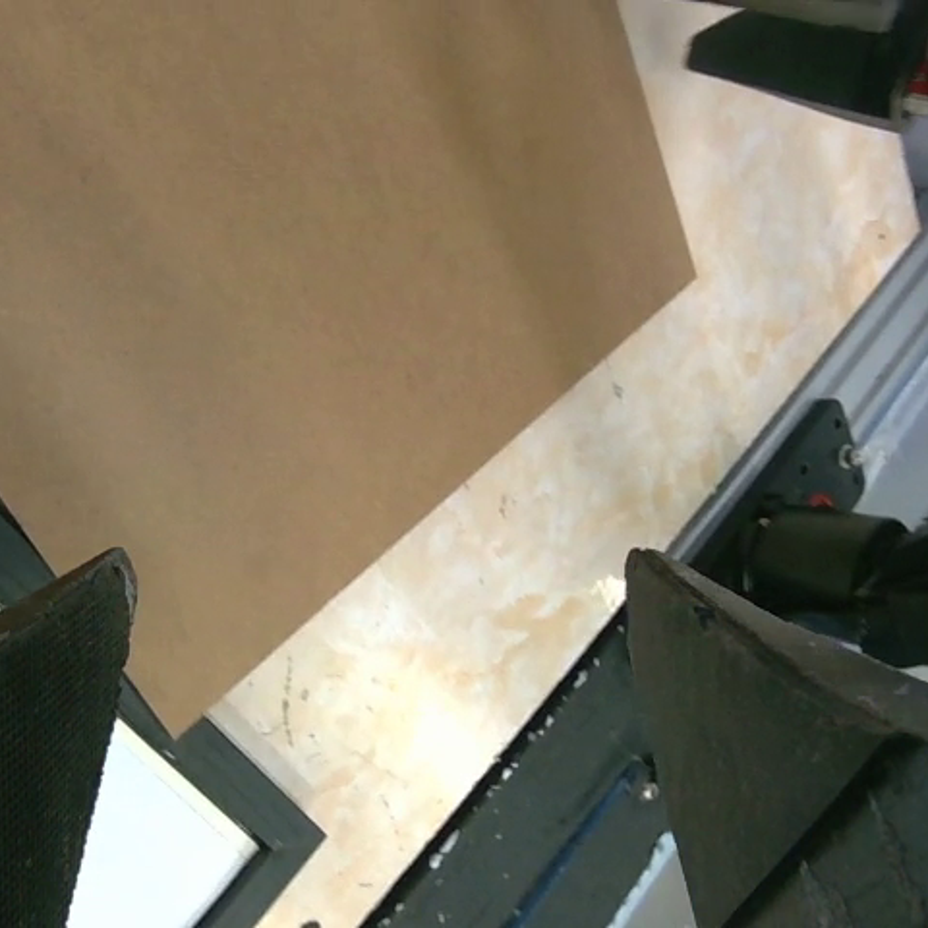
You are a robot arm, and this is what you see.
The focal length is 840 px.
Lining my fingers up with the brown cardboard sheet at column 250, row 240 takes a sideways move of 4.1 centimeters left.
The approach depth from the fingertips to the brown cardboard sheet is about 14.0 centimeters.
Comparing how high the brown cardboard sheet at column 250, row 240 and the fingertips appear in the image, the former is higher.
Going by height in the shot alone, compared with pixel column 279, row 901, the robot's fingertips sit higher.
